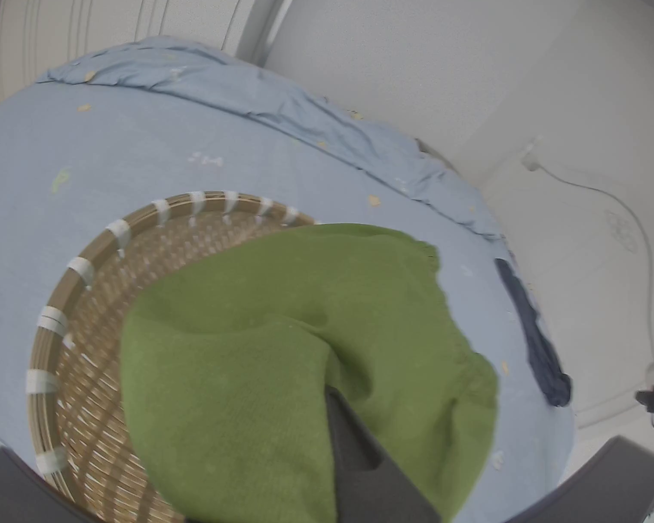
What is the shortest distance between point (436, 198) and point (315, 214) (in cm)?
48.4

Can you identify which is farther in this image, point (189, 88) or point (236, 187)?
point (189, 88)

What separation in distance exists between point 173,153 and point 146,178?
0.071 m

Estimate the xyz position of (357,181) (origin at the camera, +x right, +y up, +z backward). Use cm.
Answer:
(6.7, 17.3, -47.1)

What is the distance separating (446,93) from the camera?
122.1 cm

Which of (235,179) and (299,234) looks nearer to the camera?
(299,234)

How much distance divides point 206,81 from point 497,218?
1.504 metres

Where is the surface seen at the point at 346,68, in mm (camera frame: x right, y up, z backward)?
(138, 1176, -1109)

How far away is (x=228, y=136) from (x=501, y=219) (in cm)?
142.9

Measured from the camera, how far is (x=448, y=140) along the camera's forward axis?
150.6 cm

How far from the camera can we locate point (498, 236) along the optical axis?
2.740 feet

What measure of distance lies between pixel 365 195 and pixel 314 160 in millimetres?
127

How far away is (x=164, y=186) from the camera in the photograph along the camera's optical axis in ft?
0.738

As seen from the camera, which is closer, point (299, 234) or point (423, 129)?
point (299, 234)

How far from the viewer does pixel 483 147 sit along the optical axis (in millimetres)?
1356

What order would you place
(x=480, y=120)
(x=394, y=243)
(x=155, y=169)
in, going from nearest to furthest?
1. (x=394, y=243)
2. (x=155, y=169)
3. (x=480, y=120)

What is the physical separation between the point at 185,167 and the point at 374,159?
444 millimetres

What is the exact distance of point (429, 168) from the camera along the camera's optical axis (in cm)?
67.9

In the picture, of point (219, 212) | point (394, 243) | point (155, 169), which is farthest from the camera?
point (155, 169)

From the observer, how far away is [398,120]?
138.4 cm

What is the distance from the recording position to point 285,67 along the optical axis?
108.0 cm

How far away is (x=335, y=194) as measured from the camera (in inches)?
15.53

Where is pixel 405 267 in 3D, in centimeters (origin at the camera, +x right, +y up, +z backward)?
(5.9, -0.4, -16.4)
